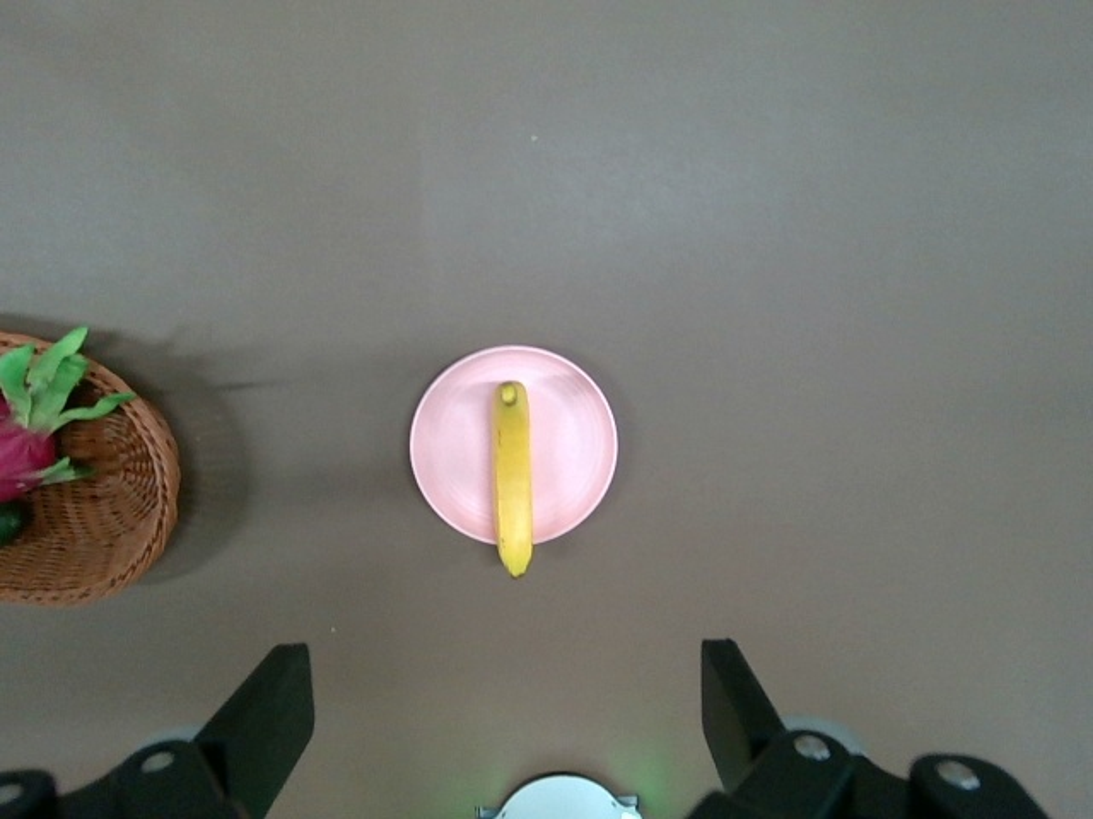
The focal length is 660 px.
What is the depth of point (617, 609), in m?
0.703
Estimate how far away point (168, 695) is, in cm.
69.6
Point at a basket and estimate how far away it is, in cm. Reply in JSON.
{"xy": [99, 528], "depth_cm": 62.5}
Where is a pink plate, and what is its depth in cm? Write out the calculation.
Pixel: (574, 439)
Edge pixels: (410, 444), (617, 444)
Apparent span = 617 − 410 = 207 px
Real span ≈ 19.9 cm
Depth = focal length × real span ÷ apparent span = 660 × 19.9 ÷ 207 = 63.4 cm
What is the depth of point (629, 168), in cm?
60.6
